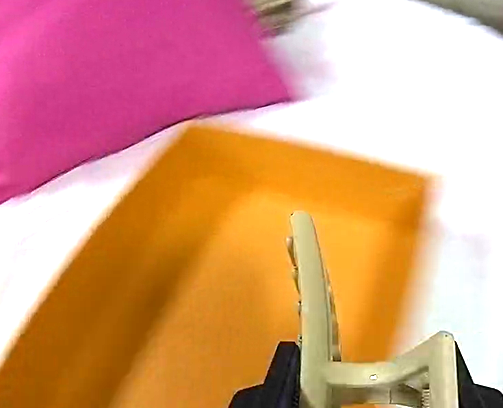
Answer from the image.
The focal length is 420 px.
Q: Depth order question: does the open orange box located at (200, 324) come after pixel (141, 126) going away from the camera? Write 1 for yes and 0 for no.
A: 0
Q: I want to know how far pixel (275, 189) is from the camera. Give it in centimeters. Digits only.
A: 33.7
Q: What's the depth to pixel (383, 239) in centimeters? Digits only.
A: 29.8
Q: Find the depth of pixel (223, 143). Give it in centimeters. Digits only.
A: 33.0
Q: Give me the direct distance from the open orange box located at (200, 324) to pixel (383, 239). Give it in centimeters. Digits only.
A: 14.6
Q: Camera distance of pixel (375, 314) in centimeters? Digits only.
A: 25.2
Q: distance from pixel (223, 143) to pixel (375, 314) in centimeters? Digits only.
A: 17.3
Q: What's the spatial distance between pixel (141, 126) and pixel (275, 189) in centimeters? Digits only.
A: 16.7
